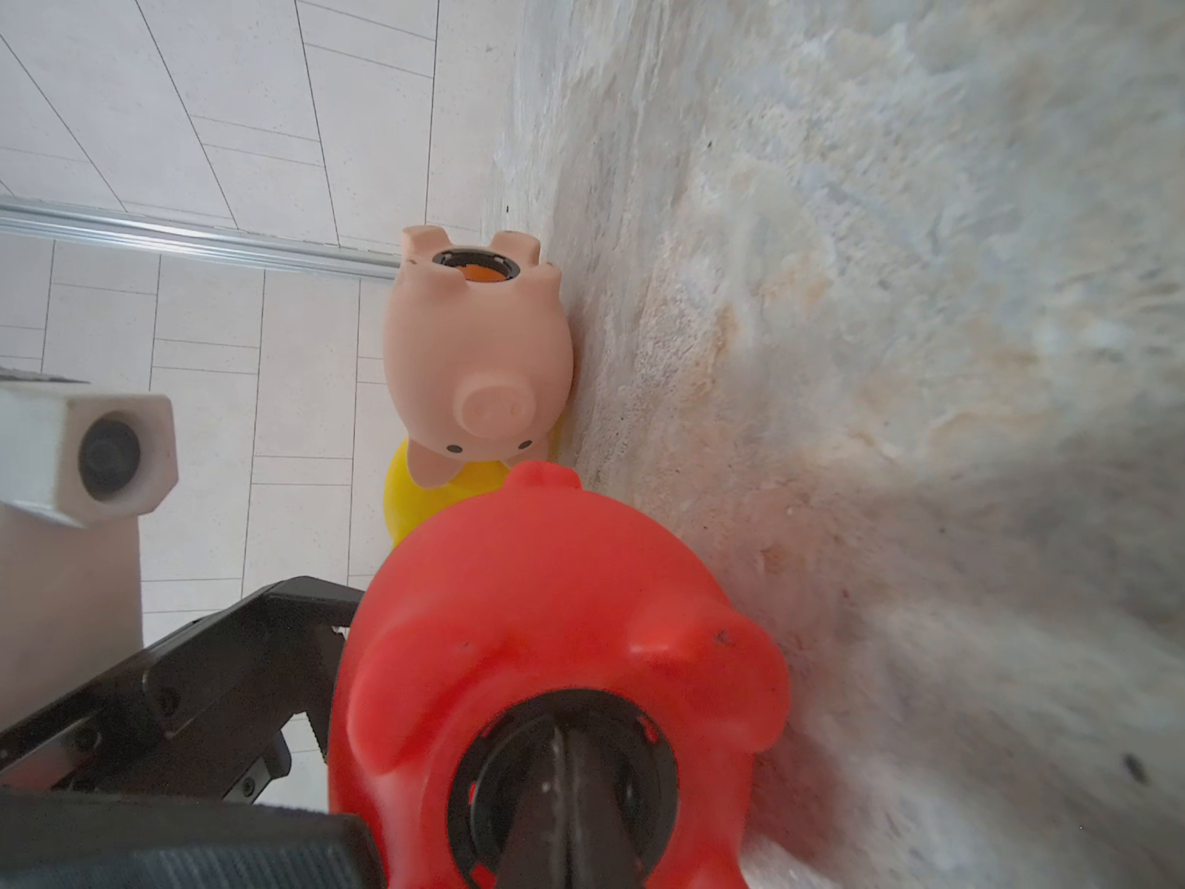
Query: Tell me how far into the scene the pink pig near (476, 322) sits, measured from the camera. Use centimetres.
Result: ~23.2 cm
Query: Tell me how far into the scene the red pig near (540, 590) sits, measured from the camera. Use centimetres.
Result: ~8.7 cm
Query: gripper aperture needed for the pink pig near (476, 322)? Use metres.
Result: ~0.092 m
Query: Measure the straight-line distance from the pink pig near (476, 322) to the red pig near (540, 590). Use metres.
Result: ~0.171 m
